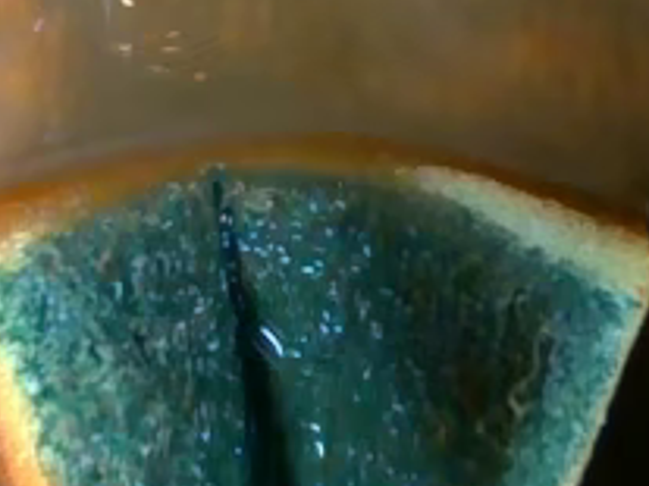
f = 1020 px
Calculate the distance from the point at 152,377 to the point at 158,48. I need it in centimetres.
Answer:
Best guess: 3 centimetres.
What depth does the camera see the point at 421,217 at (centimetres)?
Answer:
It's 8 centimetres away.
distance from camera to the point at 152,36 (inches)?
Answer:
3 inches or so.
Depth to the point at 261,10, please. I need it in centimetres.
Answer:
Depth: 9 centimetres.
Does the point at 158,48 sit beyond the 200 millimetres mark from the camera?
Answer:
No
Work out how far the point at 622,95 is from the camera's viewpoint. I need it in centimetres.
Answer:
9 centimetres from the camera.
